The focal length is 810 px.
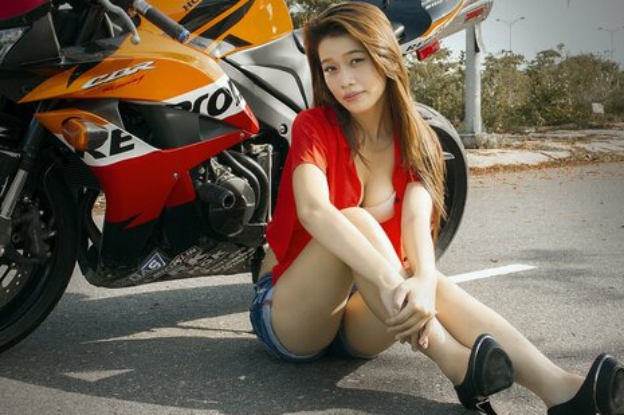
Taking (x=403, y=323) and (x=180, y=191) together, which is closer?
(x=403, y=323)

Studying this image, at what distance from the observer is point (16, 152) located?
8.89 ft

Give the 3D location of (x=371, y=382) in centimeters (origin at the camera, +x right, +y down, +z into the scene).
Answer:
(20, 58, 269)

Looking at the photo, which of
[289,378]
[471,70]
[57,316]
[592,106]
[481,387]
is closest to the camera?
[481,387]

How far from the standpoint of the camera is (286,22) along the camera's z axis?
11.2ft

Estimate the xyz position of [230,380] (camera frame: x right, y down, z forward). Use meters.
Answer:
(-0.27, 0.58, 2.71)

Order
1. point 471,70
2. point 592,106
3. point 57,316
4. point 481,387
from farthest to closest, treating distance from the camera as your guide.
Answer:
point 592,106 → point 471,70 → point 57,316 → point 481,387

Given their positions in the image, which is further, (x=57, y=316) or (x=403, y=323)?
(x=57, y=316)

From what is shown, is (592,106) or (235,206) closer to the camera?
(235,206)

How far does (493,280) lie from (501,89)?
896 cm

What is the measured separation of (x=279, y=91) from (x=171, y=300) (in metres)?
1.14

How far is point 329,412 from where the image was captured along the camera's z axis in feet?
8.01

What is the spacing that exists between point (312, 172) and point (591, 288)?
1978 millimetres

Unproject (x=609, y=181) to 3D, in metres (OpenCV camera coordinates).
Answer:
(2.78, -0.24, 7.62)

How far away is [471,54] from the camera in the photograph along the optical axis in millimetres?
9505

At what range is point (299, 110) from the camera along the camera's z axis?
3.36 meters

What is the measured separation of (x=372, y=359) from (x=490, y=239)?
233 cm

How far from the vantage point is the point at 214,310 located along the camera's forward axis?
141 inches

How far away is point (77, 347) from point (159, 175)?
0.77 metres

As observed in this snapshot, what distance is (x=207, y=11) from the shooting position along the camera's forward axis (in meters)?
3.10

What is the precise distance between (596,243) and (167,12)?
3.08 meters

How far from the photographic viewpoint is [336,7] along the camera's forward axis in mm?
2574

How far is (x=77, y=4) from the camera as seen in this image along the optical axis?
2.83 meters
